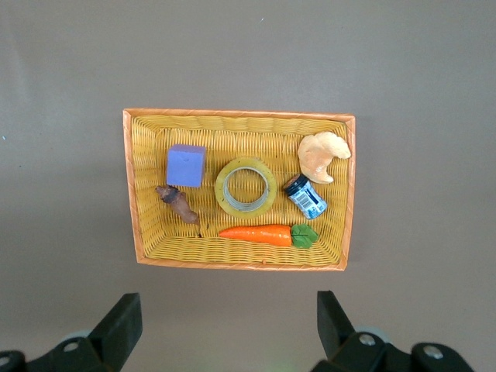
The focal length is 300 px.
(1) What's the approach-axis offset to the yellow basket @ column 267, row 136 from the fingertips? I need it in m.
Solution: Approx. 0.414 metres
(2) How should I move, left or right, to get my gripper in line with the small can @ column 298, row 189?
Solution: Right
(3) Align with the purple cube @ column 184, row 158: left or right?
Solution: Left
(4) how far is the hand from the carrot @ column 273, row 234 at the finger tips
I need it in m.
Solution: Approx. 0.419 metres
(5) Distance and direction, both horizontal and vertical, from the gripper's aim to the yellow basket @ column 267, row 136? I need it in m.
Solution: 0.048 metres to the right, 0.109 metres up
(6) tcp to the small can @ column 298, row 189 along the approach axis, how far
I need it in m.
Solution: Approx. 0.384 metres
